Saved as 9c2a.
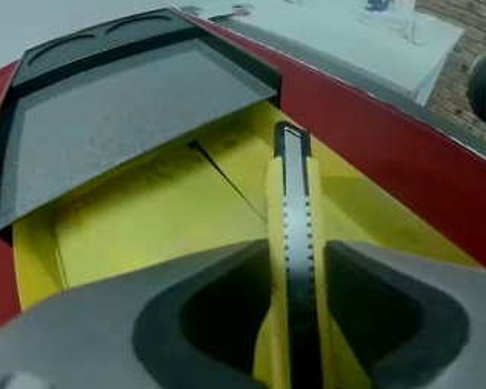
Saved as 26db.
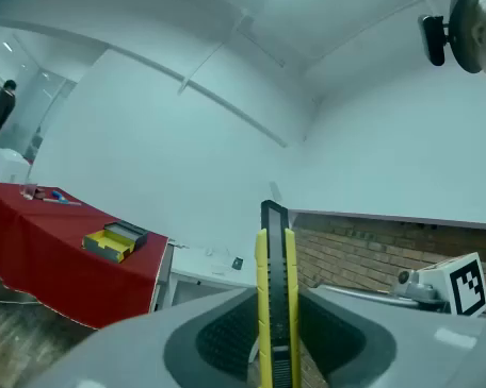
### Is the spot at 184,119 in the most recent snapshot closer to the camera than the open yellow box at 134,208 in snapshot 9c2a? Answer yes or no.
No.

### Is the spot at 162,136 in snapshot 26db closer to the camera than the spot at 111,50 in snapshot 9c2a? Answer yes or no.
No.

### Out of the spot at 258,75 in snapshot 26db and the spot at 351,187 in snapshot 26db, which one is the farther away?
The spot at 258,75 in snapshot 26db.

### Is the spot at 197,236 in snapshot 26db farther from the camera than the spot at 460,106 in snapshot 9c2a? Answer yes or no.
Yes.

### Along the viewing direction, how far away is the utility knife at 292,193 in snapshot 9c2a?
Around 11.3 centimeters.

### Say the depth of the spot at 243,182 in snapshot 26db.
Around 165.7 centimeters.

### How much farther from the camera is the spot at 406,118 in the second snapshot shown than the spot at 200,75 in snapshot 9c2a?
56.6 centimeters.

